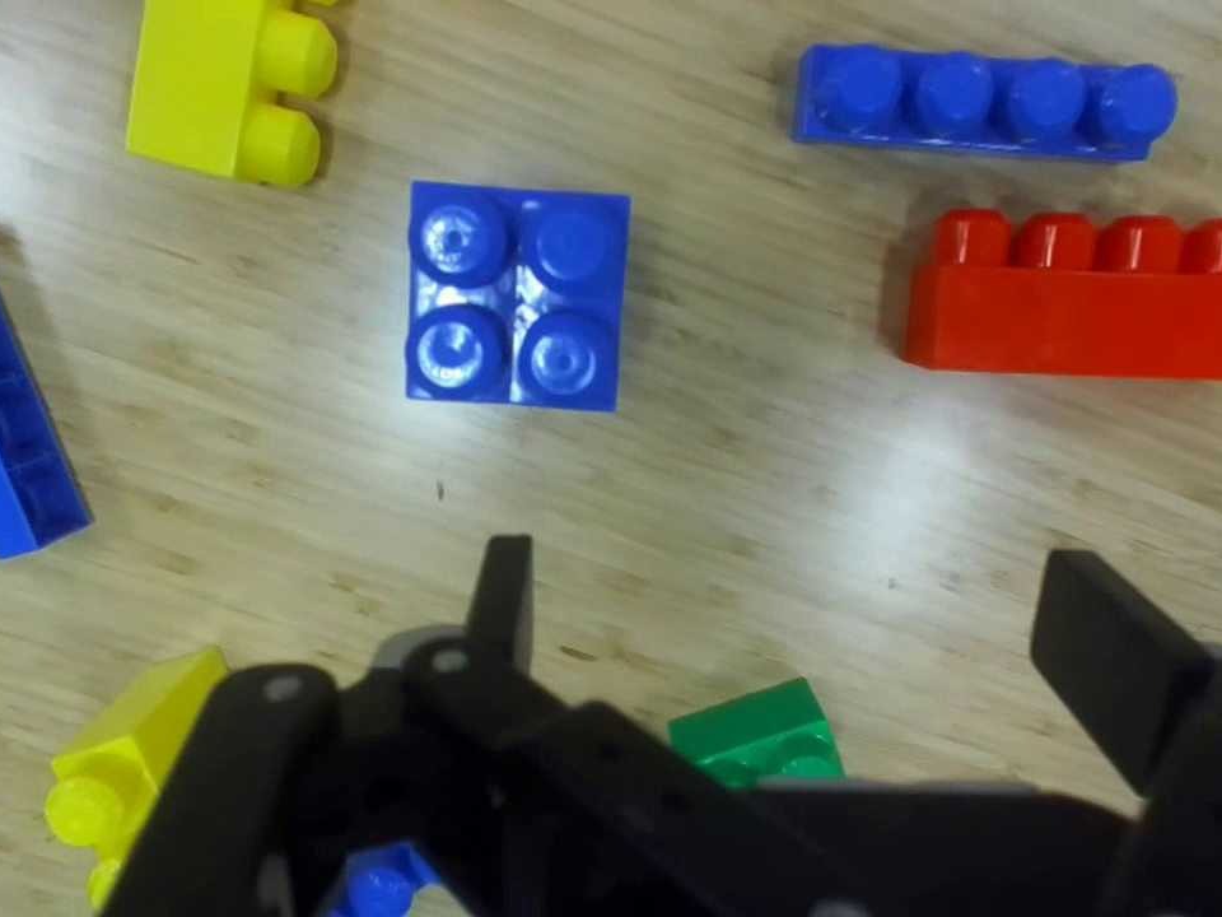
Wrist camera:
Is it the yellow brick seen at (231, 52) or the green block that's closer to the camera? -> yellow brick
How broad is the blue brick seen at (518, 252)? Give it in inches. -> 2.4
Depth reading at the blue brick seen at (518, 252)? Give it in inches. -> 10.4
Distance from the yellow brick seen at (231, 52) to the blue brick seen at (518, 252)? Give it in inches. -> 5.4
